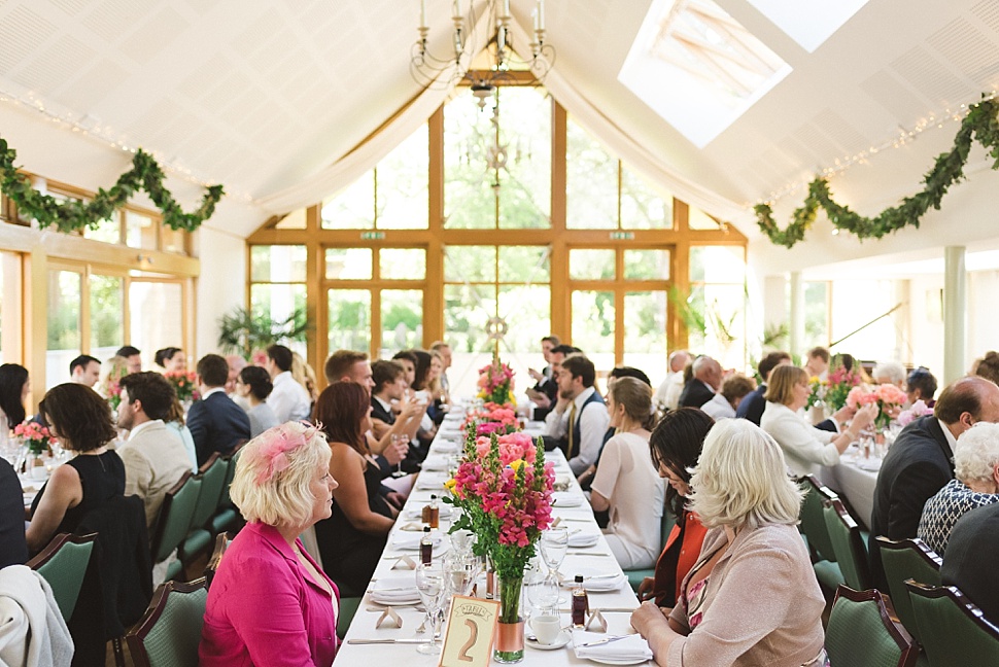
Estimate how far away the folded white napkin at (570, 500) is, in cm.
492.6
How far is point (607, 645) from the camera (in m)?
2.627
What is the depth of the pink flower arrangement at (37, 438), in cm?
550.8
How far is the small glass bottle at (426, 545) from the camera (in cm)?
292.6
